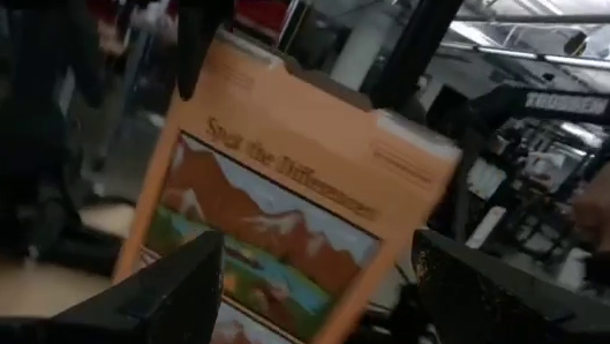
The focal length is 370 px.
What distance separates the spot at pixel column 469, row 288 from the camera? Use a full sentence.
=> The picture puts the spot at pixel column 469, row 288 at a depth of 80 mm.
What distance separates the spot at pixel column 356, row 68 from the camera? Use a full sentence.
=> The picture puts the spot at pixel column 356, row 68 at a depth of 5170 mm.
What distance separates the spot at pixel column 419, row 301 from the camera? Use a full sentence.
=> The picture puts the spot at pixel column 419, row 301 at a depth of 607 mm.
What distance separates the spot at pixel column 153, row 297 from the camera? Use a full sentence.
=> The picture puts the spot at pixel column 153, row 297 at a depth of 64 mm.
What distance separates the spot at pixel column 14, row 282 from the camera? Use a full sentence.
=> The picture puts the spot at pixel column 14, row 282 at a depth of 393 mm.
